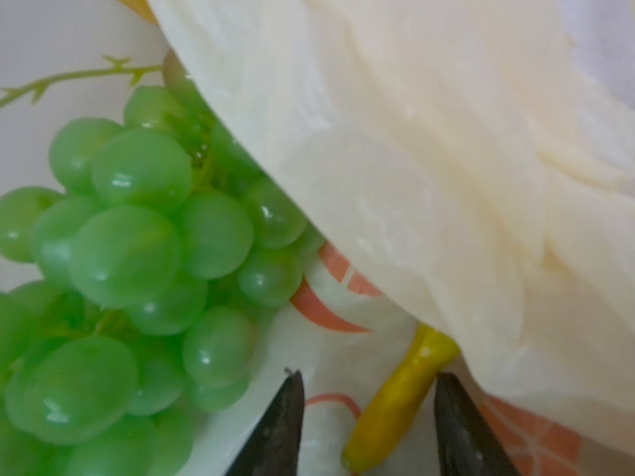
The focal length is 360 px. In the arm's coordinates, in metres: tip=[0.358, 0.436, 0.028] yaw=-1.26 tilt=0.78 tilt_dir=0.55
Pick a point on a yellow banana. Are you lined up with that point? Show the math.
Yellow banana: pixel (395, 400)
Going straight down, the gripper lands at: (373, 387)
Offset right in the image: about 0.007 m
Offset up in the image: about -0.002 m
Image right, in the arm's axes = (cos(yaw), sin(yaw)) = (cos(-1.26), sin(-1.26)) = (0.306, -0.952)
Image up, in the arm's axes = (-sin(yaw), cos(yaw)) = (0.952, 0.306)
Move = offset right * image right + offset up * image up = 0.007 * (0.306, -0.952) + (-0.002) * (0.952, 0.306) = (0.000, -0.007) m
New position = tip + move = (0.358, 0.436) + (0.000, -0.007) = (0.358, 0.429) m
Length of the move = sqrt(0.000^2 + (-0.007)^2) = 0.007 m
Lined up (within 0.02 m)? 0.007 < 0.02, so yes
